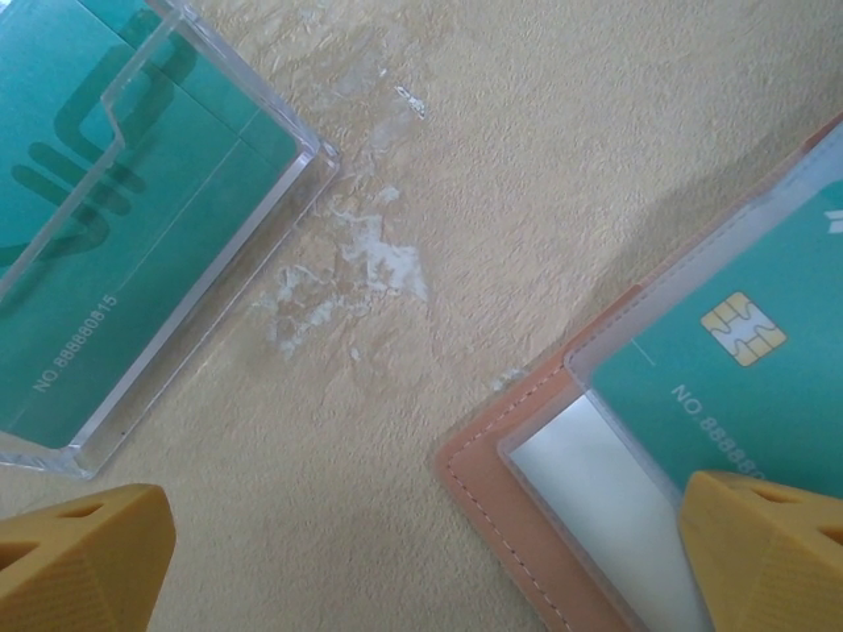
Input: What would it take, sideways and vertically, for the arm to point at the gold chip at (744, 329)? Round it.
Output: 6 centimeters to the right / 3 centimeters up
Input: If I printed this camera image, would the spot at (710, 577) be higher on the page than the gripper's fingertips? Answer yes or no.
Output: no
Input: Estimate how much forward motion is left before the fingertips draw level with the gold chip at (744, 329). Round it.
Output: about 1 centimeter
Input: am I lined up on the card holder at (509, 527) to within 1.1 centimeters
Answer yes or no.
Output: no
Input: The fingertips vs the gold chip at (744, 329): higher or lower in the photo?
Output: lower
